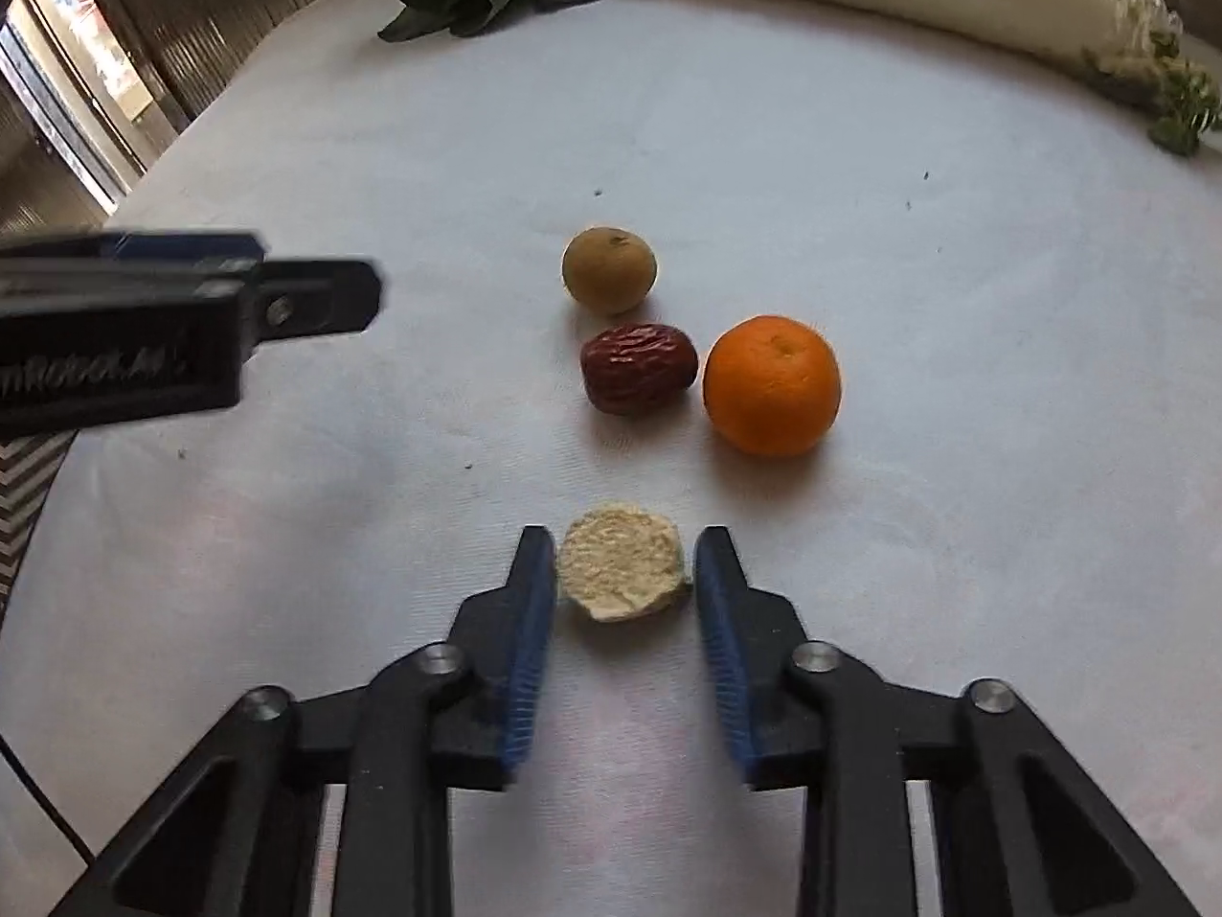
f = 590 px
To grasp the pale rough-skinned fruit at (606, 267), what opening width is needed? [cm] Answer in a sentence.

For the pale rough-skinned fruit at (606, 267), the width is 2.5 cm.

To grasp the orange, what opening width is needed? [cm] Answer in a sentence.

To fit around the orange, the fingers should spread 3.1 cm.

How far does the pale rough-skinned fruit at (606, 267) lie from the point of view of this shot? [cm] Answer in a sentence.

The distance between the lens and the pale rough-skinned fruit at (606, 267) is 15.0 cm.

